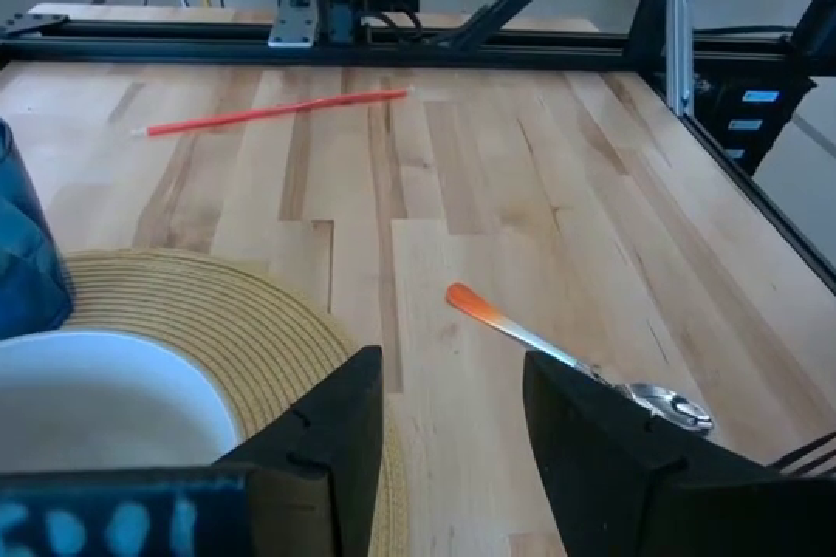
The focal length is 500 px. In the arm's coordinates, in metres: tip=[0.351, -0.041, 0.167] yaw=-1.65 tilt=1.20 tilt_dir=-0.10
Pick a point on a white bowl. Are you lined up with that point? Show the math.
White bowl: at (54, 404)
Where the gripper would land if lowered straight down: below the picture
Gap right in the picture ≈ -0.172 m
Gap up in the picture ≈ 0.067 m
Picture right, in the arm's axes = (cos(yaw), sin(yaw)) = (cos(-1.65), sin(-1.65)) = (-0.079, -0.997)
Picture up, in the arm's axes = (-sin(yaw), cos(yaw)) = (0.997, -0.079)
Move = gap right · picture right + gap up · picture up = -0.172 · (-0.079, -0.997) + 0.067 · (0.997, -0.079) = (0.080, 0.166) m
Goal = tip + move = (0.351, -0.041) + (0.080, 0.166) = (0.431, 0.125) m
Length of the move = √(0.080² + 0.166²) = 0.184 m
Lined up (within 0.02 m)? 0.184 ≥ 0.02, so no
